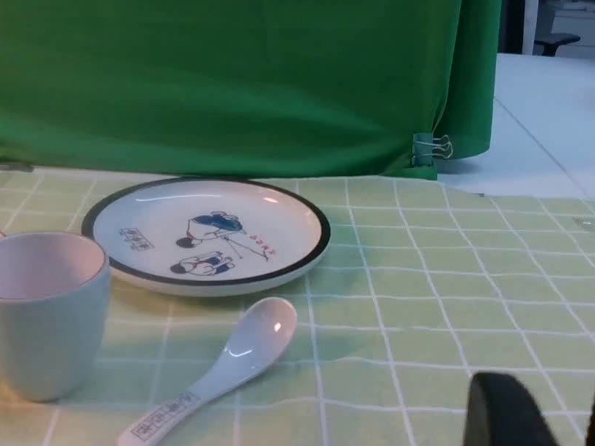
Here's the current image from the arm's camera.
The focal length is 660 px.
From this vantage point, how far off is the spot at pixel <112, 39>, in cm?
63.2
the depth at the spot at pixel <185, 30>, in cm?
63.3
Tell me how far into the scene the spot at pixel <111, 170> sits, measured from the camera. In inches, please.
26.4
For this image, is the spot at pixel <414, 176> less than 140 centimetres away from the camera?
Yes
